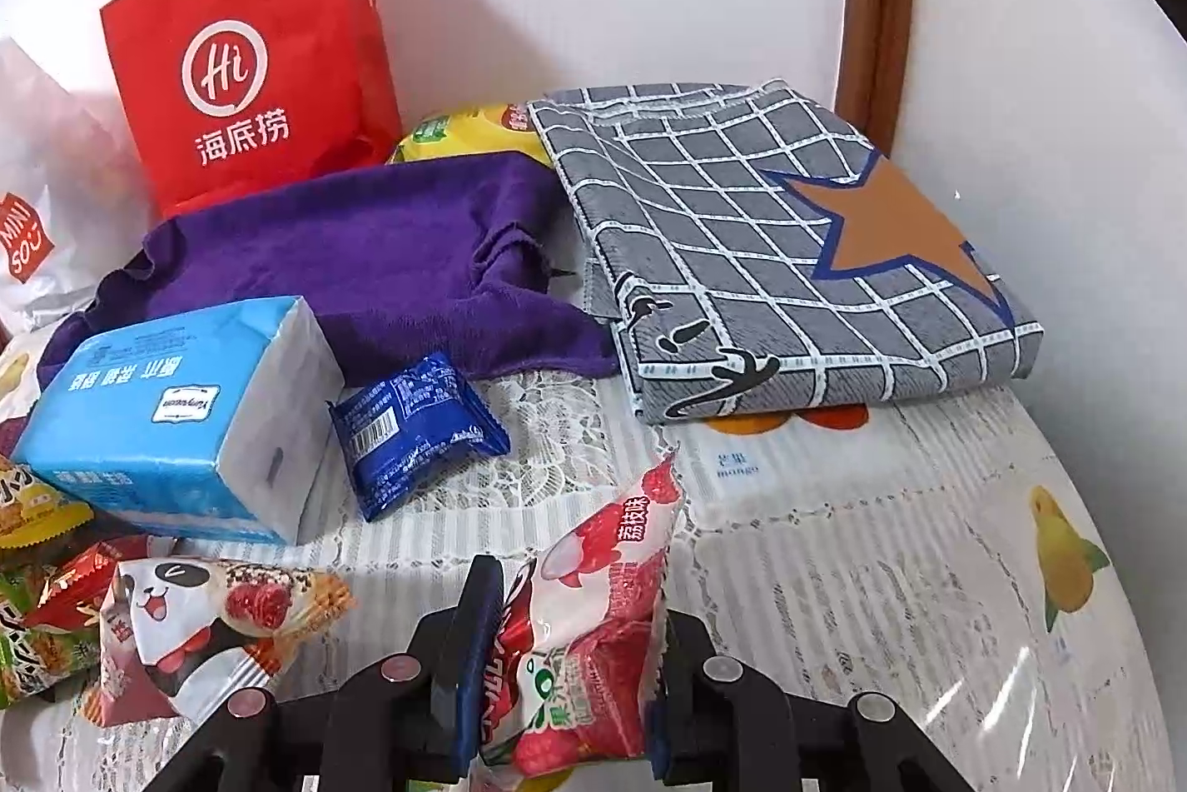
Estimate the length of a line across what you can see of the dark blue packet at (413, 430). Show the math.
Actual size ≈ 5.7 cm
Edges: (346, 464), (480, 398)
Size in the image = √((480 − 346)² + (464 − 398)²) = 149 px
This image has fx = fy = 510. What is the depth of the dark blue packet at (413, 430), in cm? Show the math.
Depth = focal length × actual size / size in the image = 510 × 5.7 / 149 = 19.5 cm
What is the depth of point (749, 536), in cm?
16.5
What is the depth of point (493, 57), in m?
0.377
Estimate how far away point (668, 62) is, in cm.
39.1
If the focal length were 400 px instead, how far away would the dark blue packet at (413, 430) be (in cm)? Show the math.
Depth = focal length × actual size / size in the image = 400 × 5.7 / 149 = 15.3 cm
